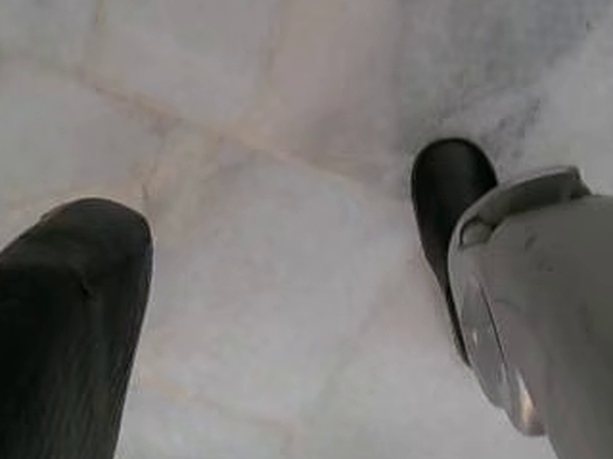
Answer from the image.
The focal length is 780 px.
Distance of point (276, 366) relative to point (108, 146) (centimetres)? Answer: 23.5 centimetres
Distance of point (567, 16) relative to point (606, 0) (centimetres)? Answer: 3.2 centimetres
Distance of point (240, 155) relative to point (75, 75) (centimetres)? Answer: 15.3 centimetres
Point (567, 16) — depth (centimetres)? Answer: 59.1 centimetres
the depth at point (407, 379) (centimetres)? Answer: 66.5 centimetres
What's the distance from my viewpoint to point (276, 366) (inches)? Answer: 26.7 inches
